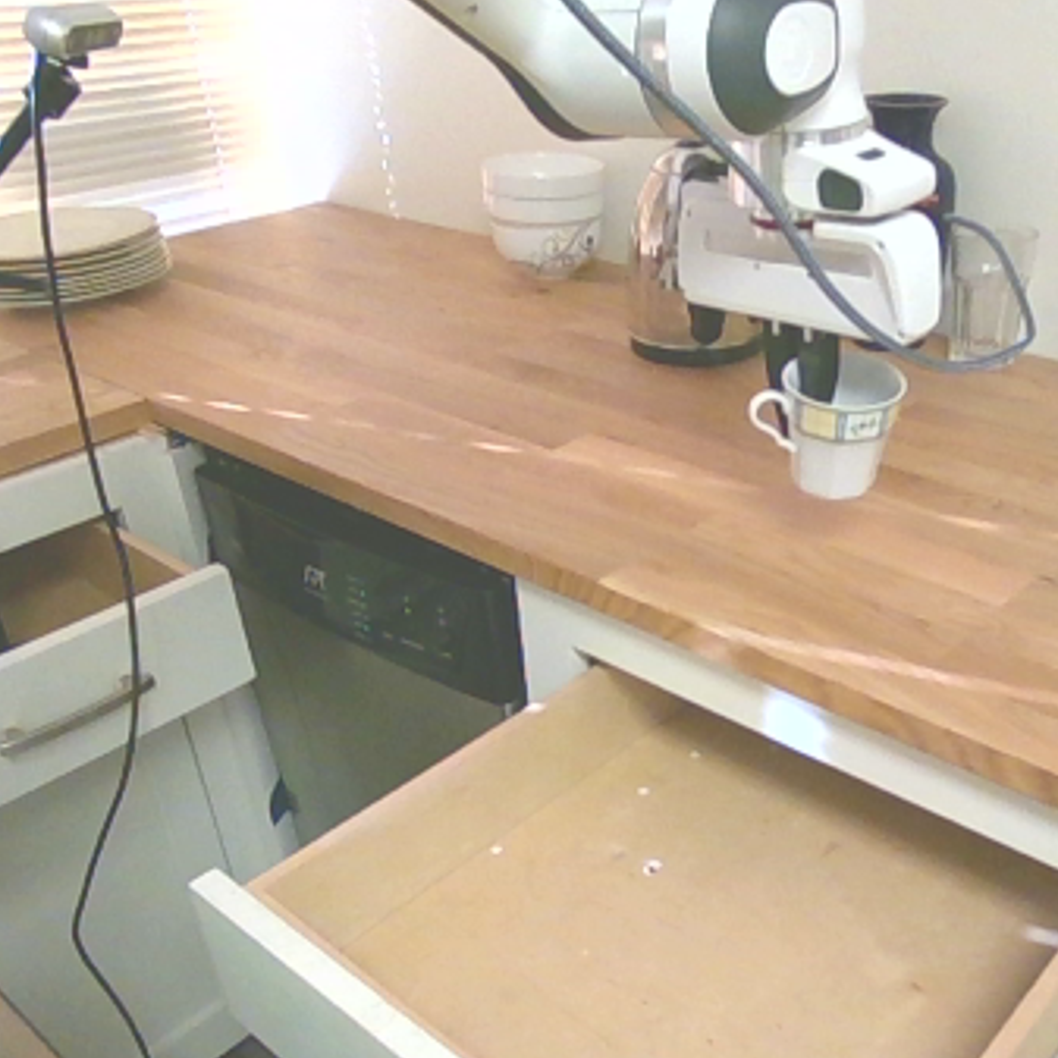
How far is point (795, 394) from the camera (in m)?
0.847
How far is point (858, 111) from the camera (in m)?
0.740
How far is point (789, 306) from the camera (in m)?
0.808
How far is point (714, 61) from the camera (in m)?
0.630
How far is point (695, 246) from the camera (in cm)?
84.5
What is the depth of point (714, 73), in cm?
63.4
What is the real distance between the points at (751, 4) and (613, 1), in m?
0.081
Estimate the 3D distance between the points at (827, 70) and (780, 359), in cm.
20.6
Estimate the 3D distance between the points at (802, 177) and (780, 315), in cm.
10.4
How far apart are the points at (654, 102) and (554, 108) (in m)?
0.074
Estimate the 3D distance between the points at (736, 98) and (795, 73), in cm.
4.0
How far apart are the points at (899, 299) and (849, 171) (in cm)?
8.0
